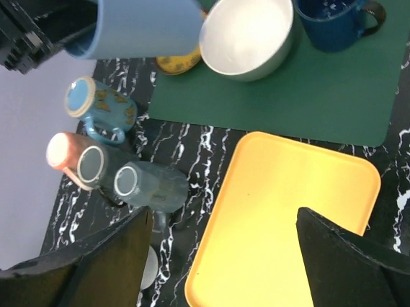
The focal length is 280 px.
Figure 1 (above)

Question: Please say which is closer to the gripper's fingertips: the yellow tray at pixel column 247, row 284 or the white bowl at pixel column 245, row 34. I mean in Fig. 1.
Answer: The yellow tray.

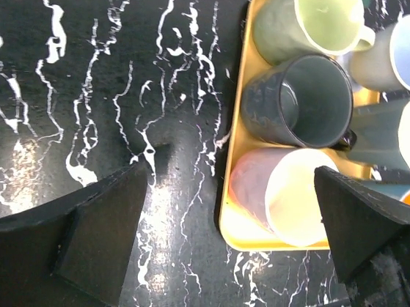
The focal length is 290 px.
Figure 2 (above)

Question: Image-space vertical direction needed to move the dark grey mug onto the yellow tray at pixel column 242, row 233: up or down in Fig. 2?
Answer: Down.

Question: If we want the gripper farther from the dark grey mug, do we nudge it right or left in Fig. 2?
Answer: Left.

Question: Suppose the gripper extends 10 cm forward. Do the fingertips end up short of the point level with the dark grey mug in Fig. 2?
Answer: Yes.

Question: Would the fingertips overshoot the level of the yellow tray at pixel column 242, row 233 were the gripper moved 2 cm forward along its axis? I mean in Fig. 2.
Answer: No.

